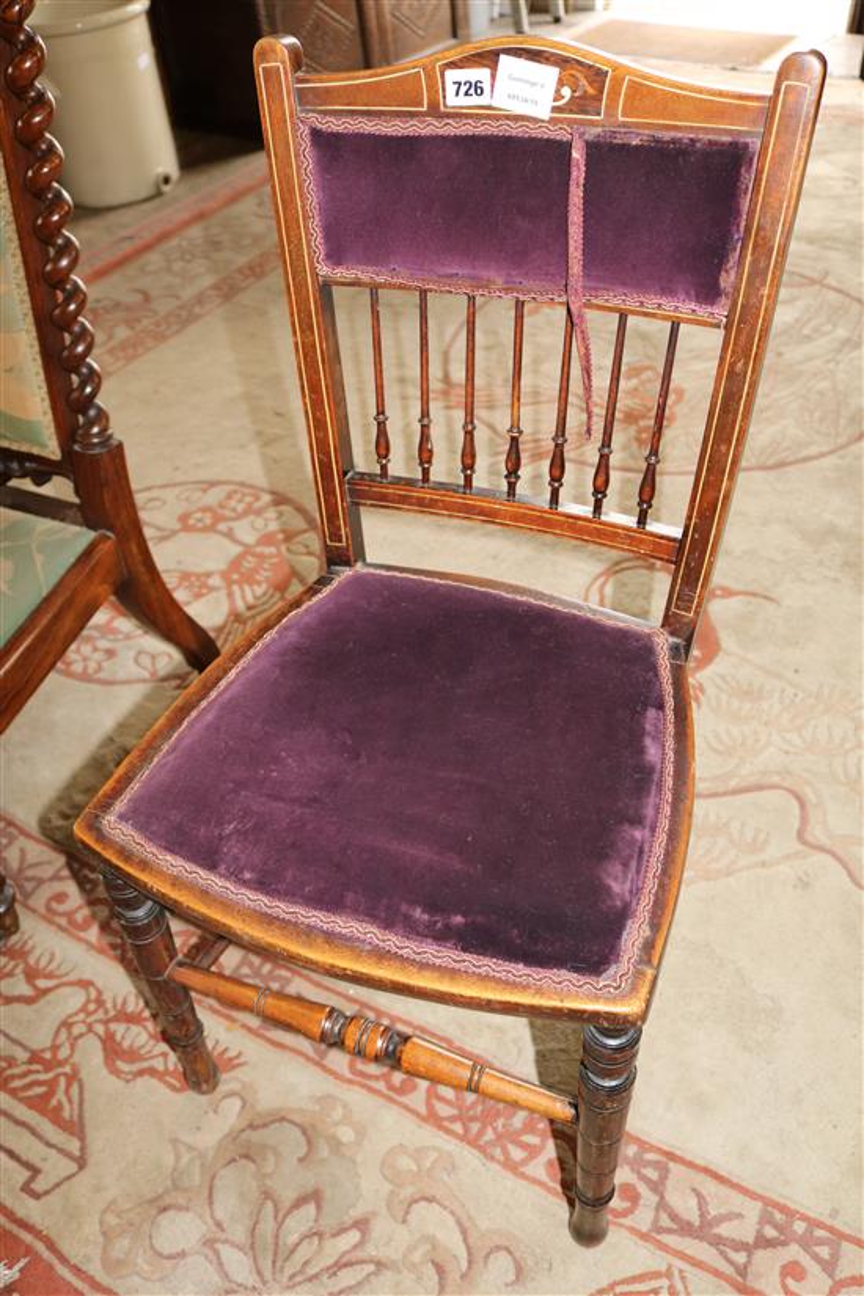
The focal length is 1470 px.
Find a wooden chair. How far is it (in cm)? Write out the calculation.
Position in the image: (473, 688)
Endpoints: (369, 1056), (577, 47)
Size in the image = sqrt((577 - 369)**2 + (1056 - 47)**2) = 1030 px
Physical size ~ 78.9 cm
Distance = focal length * physical size / size in the image = 1470 * 78.9 / 1030 = 112.6 cm
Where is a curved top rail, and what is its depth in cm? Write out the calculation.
Position in the image: (572, 101)
Endpoints: (294, 68), (765, 101)
Size in the image = sqrt((765 - 294)**2 + (101 - 68)**2) = 472 px
Physical size ~ 34.1 cm
Distance = focal length * physical size / size in the image = 1470 * 34.1 / 472 = 106.2 cm
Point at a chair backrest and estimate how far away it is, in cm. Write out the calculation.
Position in the image: (539, 239)
Endpoints: (270, 173), (765, 333)
Size in the image = sqrt((765 - 270)**2 + (333 - 173)**2) = 520 px
Physical size ~ 39.8 cm
Distance = focal length * physical size / size in the image = 1470 * 39.8 / 520 = 112.5 cm
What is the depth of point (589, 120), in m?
1.07
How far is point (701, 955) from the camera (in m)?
1.46
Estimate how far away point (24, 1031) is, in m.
1.44
